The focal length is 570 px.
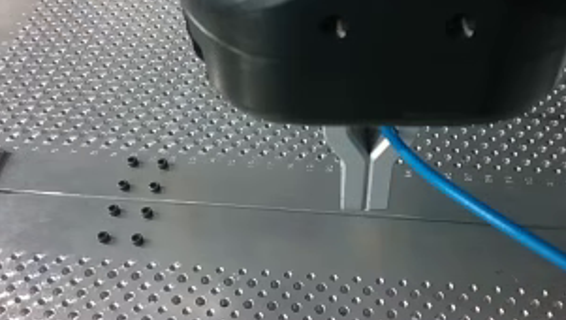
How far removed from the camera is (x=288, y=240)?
52.1 cm

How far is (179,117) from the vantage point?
0.630 m

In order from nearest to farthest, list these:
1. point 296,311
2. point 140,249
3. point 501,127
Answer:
point 296,311 < point 140,249 < point 501,127

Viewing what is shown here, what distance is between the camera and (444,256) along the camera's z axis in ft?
1.654

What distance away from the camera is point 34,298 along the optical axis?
0.492 m

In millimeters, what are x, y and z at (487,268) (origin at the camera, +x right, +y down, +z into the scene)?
(182, 96, 495)

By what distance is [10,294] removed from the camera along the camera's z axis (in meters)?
0.496

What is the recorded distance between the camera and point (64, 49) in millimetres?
711

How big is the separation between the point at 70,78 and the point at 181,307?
1.090 feet

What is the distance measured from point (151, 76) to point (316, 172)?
23.8 cm

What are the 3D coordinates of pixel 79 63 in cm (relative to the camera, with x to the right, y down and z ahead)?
(-23.8, -11.4, 69.4)

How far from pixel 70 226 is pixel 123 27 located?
0.303m

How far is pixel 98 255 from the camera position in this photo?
0.518m

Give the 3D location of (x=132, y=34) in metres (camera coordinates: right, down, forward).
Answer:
(-0.185, -0.155, 0.727)

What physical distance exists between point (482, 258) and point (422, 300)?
73mm

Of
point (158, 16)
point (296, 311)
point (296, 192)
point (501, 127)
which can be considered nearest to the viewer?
point (296, 311)

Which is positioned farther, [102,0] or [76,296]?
[102,0]

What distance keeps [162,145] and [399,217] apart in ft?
0.834

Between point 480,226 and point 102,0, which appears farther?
point 102,0

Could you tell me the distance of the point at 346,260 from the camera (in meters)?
0.505

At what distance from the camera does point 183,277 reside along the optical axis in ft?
1.649

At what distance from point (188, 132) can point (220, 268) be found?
0.171 metres

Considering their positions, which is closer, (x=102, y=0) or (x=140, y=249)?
(x=140, y=249)
